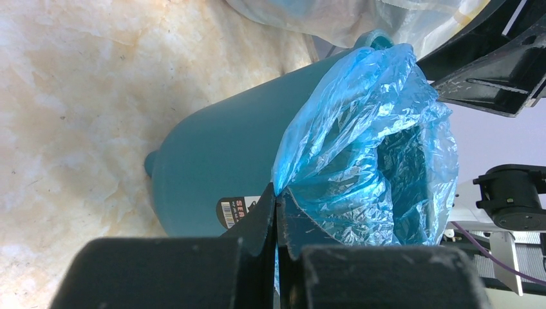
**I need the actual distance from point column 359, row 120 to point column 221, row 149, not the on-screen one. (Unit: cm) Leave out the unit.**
12.2

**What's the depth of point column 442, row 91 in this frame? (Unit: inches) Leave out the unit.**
9.9

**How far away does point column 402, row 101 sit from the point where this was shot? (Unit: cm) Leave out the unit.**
18.1

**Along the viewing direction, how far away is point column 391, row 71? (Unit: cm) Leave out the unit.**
17.9

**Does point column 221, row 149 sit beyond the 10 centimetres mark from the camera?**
Yes

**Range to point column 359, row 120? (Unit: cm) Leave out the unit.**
16.1

